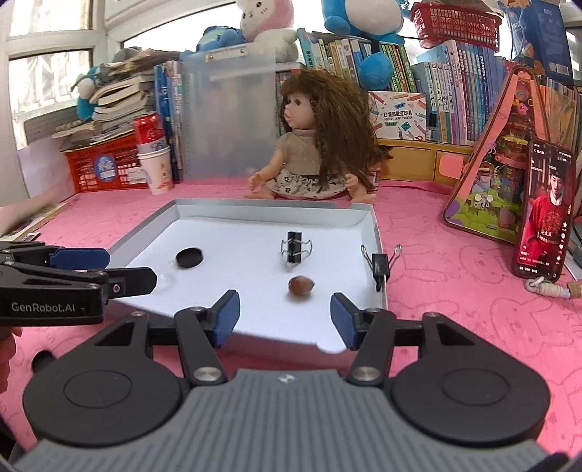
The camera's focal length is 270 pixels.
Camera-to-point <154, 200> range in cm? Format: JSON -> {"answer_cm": 52.7}
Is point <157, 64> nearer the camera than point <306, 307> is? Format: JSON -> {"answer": false}
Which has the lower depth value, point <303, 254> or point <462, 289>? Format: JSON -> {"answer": "point <462, 289>"}
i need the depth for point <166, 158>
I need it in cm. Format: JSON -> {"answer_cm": 54.6}
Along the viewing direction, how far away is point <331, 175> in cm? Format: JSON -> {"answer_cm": 44.3}
